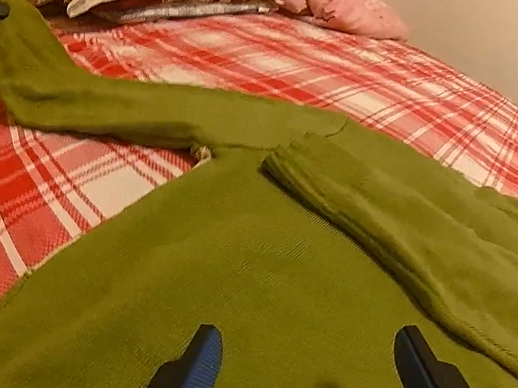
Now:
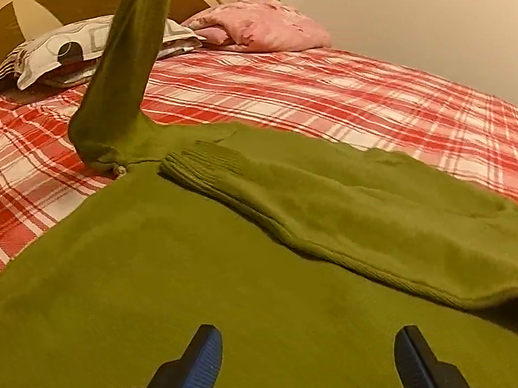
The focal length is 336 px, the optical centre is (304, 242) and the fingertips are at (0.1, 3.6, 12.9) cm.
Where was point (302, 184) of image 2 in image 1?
[438, 228]
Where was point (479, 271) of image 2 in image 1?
out of view
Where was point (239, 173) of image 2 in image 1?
[368, 195]
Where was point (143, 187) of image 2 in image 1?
[238, 187]
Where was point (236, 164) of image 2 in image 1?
[362, 181]
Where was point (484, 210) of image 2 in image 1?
out of view
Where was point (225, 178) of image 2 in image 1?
[353, 200]
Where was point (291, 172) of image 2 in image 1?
[426, 208]
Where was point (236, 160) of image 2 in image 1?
[360, 174]
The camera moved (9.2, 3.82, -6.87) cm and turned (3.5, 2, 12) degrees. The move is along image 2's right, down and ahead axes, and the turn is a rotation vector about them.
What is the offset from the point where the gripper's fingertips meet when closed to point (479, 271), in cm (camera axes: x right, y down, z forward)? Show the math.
Same point in image 1: out of view, so can't triangulate
Depth by eye ≈ 22.4 cm
Right of the camera ≈ 13.0 cm
Down from the camera ≈ 2.2 cm
Offset = (right, down, depth) − fingertips = (13.0, 2.2, 22.4) − (0.1, 3.6, 12.9) = (12.9, -1.4, 9.5) cm
Between the fingers? no
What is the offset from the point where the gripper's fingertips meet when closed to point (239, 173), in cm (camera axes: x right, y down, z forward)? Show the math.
Same point in image 1: (368, 195)
Lens distortion: small
Without the rotation = (368, 195) rotated by (-3.5, -2, -12) degrees = (347, 205)
Shift in x = 347 − 239 = 108 px
Pixels from centre = 347 − 304 = 43 px
Depth = (focal length × move right − pixels from centre × move ahead) ÷ shift = (336 × 9.2 − 43 × (-6.87)) ÷ 108 = (3091.2 − (-295.41)) ÷ 108 = 3386.61 ÷ 108 = 31.4 cm
Right of the camera ≈ -6.2 cm
Down from the camera ≈ -6.6 cm
Offset = (right, down, depth) − fingertips = (-6.2, -6.6, 31.4) − (0.1, 3.6, 12.9) = (-6.3, -10.2, 18.5) cm
Between the fingers? no
